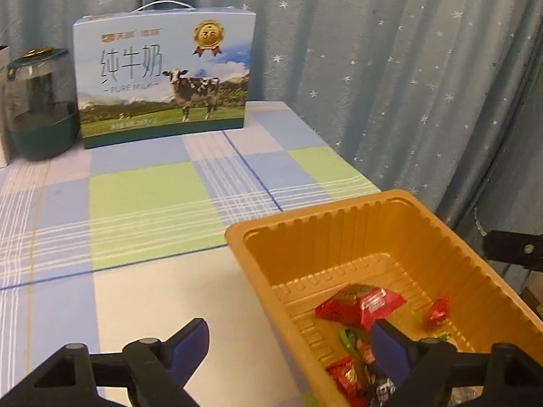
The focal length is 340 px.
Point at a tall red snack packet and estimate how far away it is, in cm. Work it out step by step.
Position in the image: (356, 303)
Edges: (355, 325), (365, 284)
Span in pixels = √((365 − 355)² + (325 − 284)²) = 42 px
Real span ≈ 3.6 cm
Distance from the camera = focal length × real span ÷ span in pixels = 340 × 3.6 ÷ 42 = 29.1 cm
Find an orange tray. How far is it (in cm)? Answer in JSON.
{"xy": [381, 240], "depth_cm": 36.7}
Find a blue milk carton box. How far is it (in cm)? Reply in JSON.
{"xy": [156, 72], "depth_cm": 42.8}
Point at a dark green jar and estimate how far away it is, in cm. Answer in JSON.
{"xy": [43, 117], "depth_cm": 37.4}
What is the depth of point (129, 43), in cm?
37.9
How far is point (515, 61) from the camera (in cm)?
88.9
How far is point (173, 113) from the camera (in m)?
0.483
